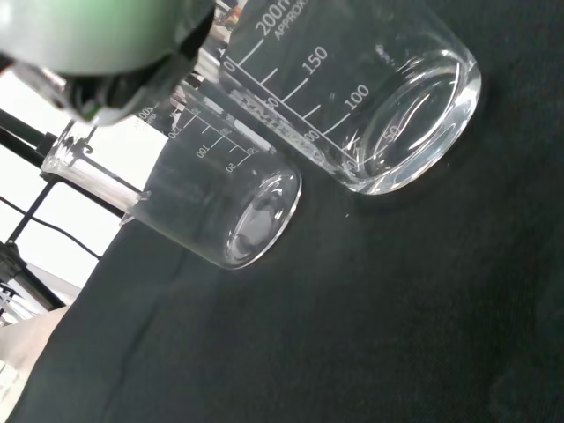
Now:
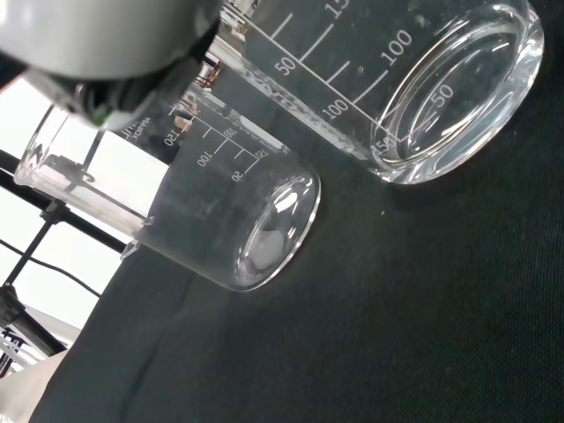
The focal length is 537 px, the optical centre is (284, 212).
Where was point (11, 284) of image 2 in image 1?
[14, 241]
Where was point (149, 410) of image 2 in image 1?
[147, 363]
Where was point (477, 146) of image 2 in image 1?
[421, 170]
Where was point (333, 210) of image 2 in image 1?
[309, 207]
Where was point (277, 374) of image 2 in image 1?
[255, 340]
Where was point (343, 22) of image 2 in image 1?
[316, 76]
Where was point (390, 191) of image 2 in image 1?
[355, 199]
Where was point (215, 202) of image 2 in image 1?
[210, 190]
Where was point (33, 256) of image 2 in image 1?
[34, 215]
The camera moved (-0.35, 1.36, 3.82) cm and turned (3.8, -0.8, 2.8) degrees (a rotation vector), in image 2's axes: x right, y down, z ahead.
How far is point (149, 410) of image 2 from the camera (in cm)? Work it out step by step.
Same point in image 1: (147, 363)
Lens distortion: small
Corrected for the turn = (147, 363) rotated by (-3.8, 0.8, -2.8) degrees = (161, 408)
Disparity in x = 161 - 149 = 12 px
Pixels from centre = 161 - 284 = -123 px
Depth = (focal length × move right - pixels from centre × move ahead) / disparity = (537 × (-0.35) - (-123) × 3.82) / 12 = (-187.95 - (-469.86)) / 12 = 281.91 / 12 = 23.5 cm
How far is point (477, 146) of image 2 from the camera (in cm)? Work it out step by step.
Same point in image 1: (421, 170)
Lens distortion: small
Corrected for the turn = (421, 170) rotated by (-3.8, 0.8, -2.8) degrees = (427, 199)
Disparity in y = 199 - 146 = 53 px
Pixels from centre = 199 - 212 = -13 px
Depth = (focal length × move down - pixels from centre × move ahead) / disparity = (537 × 1.36 - (-13) × 3.82) / 53 = (730.32 - (-49.66)) / 53 = 779.98 / 53 = 14.7 cm
